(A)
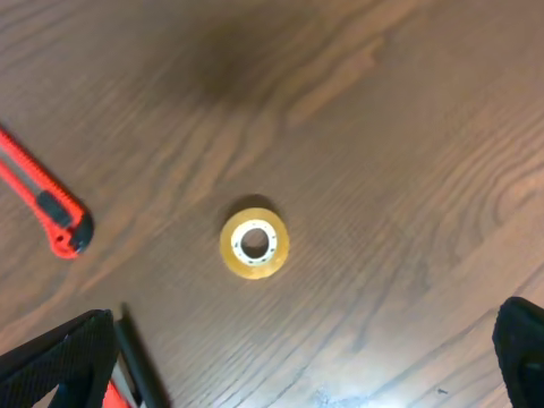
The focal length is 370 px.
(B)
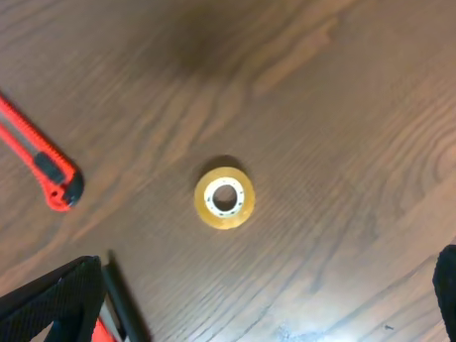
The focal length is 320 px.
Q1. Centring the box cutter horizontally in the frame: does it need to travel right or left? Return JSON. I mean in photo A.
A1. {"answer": "right"}

